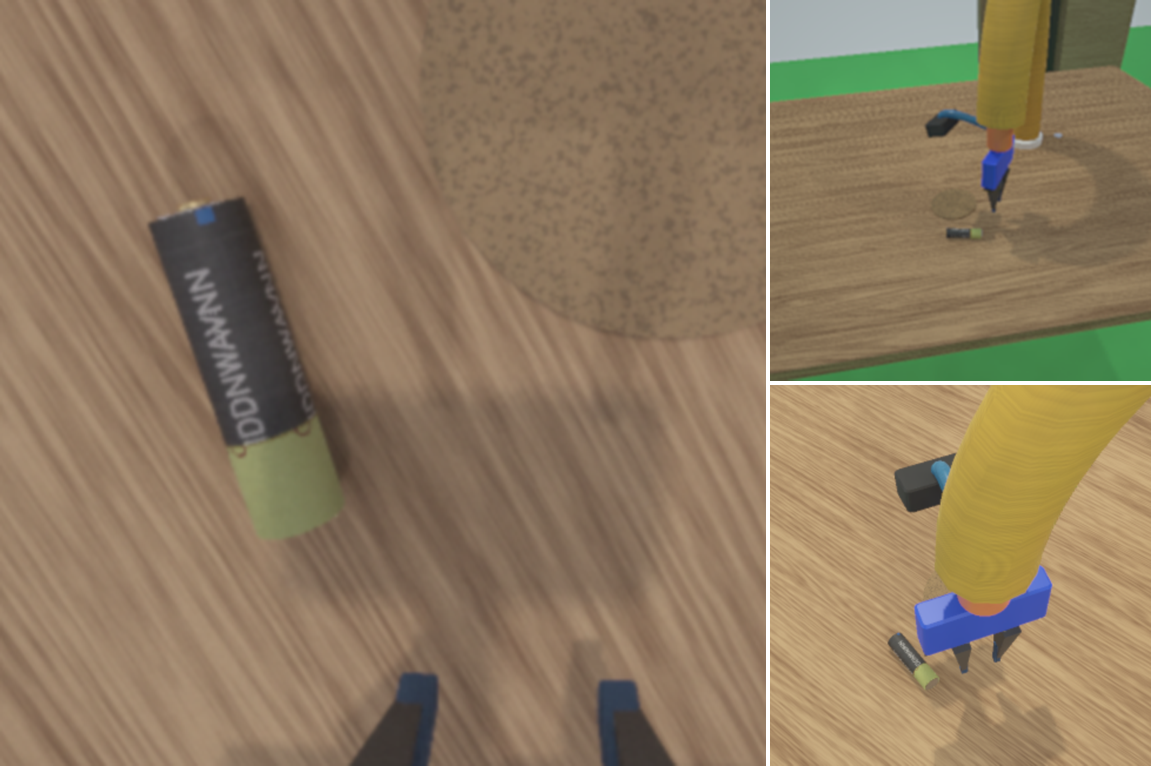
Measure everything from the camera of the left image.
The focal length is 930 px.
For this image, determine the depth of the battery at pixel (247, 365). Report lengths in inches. 7.1 in.
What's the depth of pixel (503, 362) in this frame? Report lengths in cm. Approximately 18.7 cm.
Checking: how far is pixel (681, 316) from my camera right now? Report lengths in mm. Somewhere near 173 mm.
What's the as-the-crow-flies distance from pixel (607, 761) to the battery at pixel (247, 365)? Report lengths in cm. Just about 9.2 cm.
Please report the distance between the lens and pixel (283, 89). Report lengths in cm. Maybe 18.1 cm.
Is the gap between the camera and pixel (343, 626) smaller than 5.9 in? No
